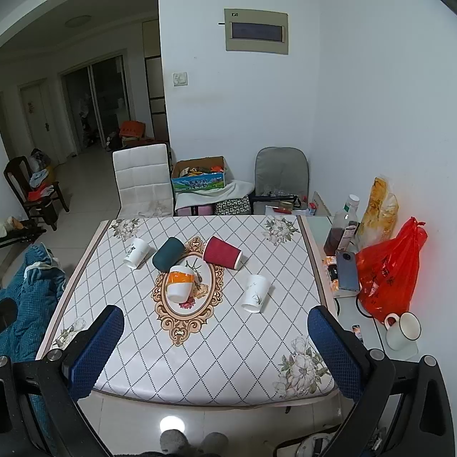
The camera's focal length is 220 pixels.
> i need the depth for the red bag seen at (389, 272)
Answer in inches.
18.6 inches.
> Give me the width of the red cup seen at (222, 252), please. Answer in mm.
My estimate is 73 millimeters.
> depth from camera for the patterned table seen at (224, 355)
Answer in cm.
The camera is 50.2 centimeters from the patterned table seen at (224, 355).
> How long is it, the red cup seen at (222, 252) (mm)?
Roughly 113 millimeters at its longest.
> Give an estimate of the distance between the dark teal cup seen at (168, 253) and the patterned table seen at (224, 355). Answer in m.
Straight line: 0.360 meters.
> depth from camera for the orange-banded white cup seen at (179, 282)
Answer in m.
Somewhere near 0.599 meters.
